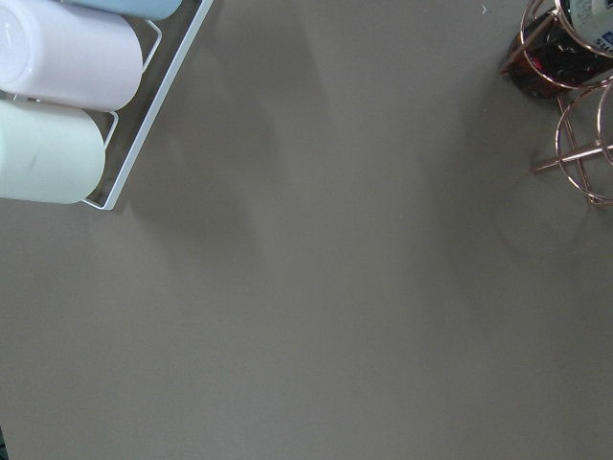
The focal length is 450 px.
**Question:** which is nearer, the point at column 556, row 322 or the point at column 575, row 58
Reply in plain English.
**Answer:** Of the point at column 556, row 322 and the point at column 575, row 58, the one in front from the camera's view is the point at column 575, row 58.

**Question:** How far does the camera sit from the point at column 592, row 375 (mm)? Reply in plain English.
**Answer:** The point at column 592, row 375 appears at a camera distance of 380 millimeters.

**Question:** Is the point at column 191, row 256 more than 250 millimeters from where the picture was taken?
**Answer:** yep

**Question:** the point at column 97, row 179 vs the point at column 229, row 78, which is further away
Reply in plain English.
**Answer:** In terms of distance to the camera, between the point at column 97, row 179 and the point at column 229, row 78 the larger belongs to the point at column 229, row 78.

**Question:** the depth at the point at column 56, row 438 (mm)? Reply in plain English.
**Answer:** The camera's distance to the point at column 56, row 438 comes out to 426 millimeters.

